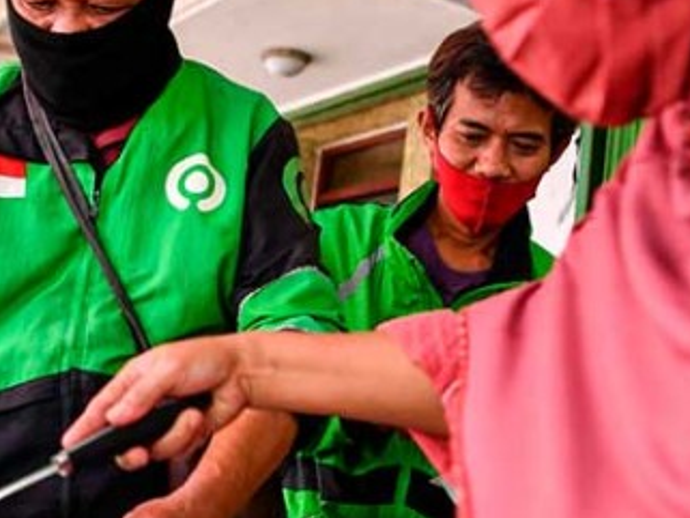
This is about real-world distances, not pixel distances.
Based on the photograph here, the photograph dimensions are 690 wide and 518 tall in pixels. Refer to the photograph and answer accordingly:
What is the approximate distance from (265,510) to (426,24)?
5.08 metres

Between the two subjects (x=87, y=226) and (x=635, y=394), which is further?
(x=87, y=226)

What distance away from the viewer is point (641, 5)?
95 centimetres

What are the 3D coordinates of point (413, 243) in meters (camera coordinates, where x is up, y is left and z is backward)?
(0.03, -0.14, -2.80)

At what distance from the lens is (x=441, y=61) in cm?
278

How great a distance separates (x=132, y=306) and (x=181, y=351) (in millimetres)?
480

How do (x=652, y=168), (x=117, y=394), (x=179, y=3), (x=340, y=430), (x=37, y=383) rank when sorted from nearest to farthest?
(x=652, y=168)
(x=117, y=394)
(x=37, y=383)
(x=340, y=430)
(x=179, y=3)

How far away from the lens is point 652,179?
1.00 m

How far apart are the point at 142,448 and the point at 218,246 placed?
0.51 m

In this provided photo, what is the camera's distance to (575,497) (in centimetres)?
82

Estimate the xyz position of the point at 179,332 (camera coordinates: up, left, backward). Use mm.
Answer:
(-109, 248, -1945)

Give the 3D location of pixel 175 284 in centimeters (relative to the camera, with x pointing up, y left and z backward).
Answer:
(-4, 25, -195)

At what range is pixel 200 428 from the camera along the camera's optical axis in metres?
1.50

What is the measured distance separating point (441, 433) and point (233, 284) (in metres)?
0.73

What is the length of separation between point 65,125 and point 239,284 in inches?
14.5

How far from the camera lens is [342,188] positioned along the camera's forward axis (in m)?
8.93

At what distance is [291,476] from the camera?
2677 millimetres

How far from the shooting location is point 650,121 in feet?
3.47

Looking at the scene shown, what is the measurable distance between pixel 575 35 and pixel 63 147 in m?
1.18

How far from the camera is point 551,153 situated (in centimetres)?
273

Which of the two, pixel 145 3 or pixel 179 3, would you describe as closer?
pixel 145 3

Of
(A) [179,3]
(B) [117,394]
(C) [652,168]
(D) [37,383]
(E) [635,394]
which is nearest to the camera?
(E) [635,394]

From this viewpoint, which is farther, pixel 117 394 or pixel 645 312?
pixel 117 394
